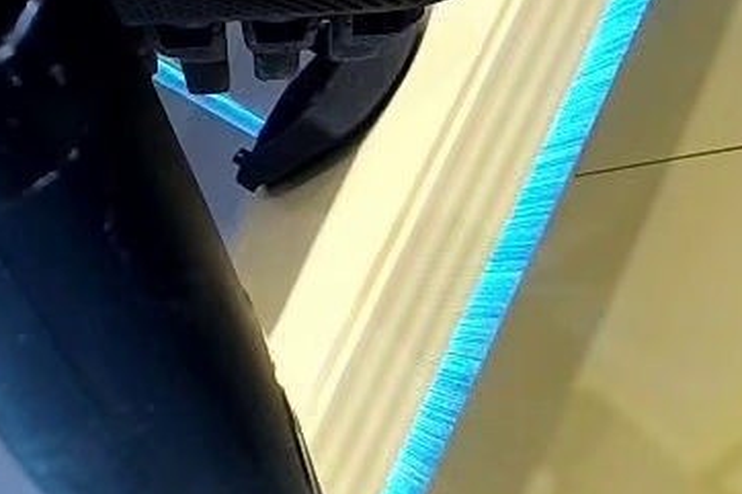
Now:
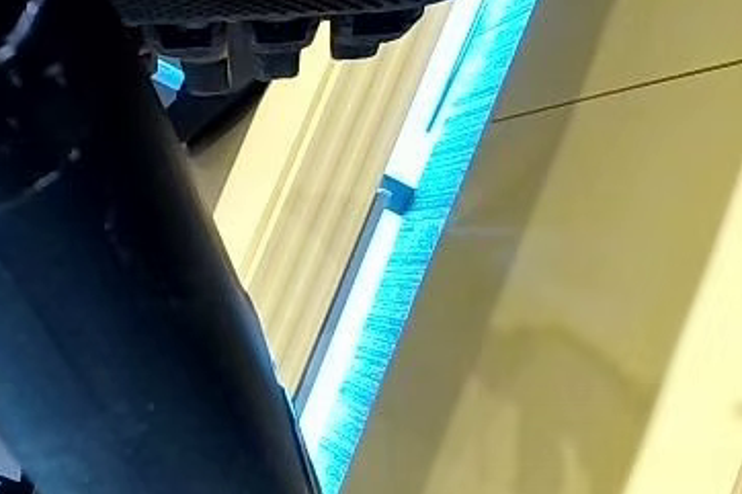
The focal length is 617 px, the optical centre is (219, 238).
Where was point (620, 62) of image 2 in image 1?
[721, 120]
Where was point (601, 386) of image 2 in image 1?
[705, 466]
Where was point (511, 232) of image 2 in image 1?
[598, 292]
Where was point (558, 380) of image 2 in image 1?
[654, 455]
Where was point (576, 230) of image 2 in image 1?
[674, 294]
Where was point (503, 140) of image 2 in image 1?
[588, 195]
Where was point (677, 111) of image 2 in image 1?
out of view
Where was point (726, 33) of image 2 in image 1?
out of view
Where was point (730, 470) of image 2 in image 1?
out of view
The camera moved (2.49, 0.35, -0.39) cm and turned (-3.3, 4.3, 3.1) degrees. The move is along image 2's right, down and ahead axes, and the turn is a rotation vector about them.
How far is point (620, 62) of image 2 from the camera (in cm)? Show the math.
Match in image 1: (721, 120)
Lens distortion: small
Without the rotation = (721, 120) rotated by (3.3, -4.3, -3.1) degrees = (647, 66)
Disparity in x = 647 - 620 = 27 px
Pixels from centre = 647 - 219 = 428 px
Depth = (focal length × move right - pixels from centre × move ahead) / disparity = (617 × 2.49 - 428 × (-0.39)) / 27 = (1536.33 - (-166.92)) / 27 = 1703.25 / 27 = 63.1 cm
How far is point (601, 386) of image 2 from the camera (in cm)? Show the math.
Match in image 1: (705, 466)
Lens distortion: small
Without the rotation = (705, 466) rotated by (3.3, -4.3, -3.1) degrees = (636, 392)
Disparity in x = 636 - 601 = 35 px
Pixels from centre = 636 - 219 = 417 px
Depth = (focal length × move right - pixels from centre × move ahead) / disparity = (617 × 2.49 - 417 × (-0.39)) / 35 = (1536.33 - (-162.63)) / 35 = 1698.96 / 35 = 48.5 cm
